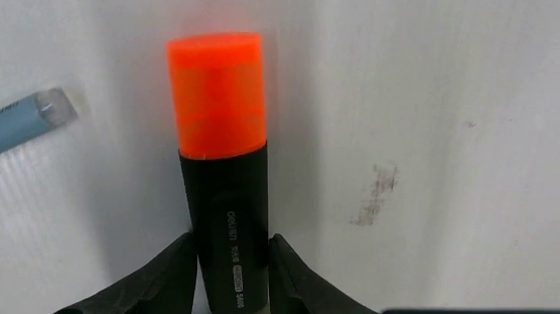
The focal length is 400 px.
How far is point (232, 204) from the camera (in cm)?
12.5
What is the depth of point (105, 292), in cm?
9.0
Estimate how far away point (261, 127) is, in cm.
11.9
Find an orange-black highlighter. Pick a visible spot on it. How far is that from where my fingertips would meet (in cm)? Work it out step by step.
Where the fingertips would meet: pixel (230, 241), depth ≈ 14.9 cm
Orange-black highlighter: pixel (216, 69), depth ≈ 10.2 cm
Forward = object depth − fingertip depth = 10.2 − 14.9 = -4.7 cm
Right of the fingertips ≈ -0.2 cm
Down from the fingertips ≈ -5.0 cm
Distance = √(forward² + right² + down²) = √((-4.7)² + (-0.2)² + (-5.0)²) = 6.9 cm
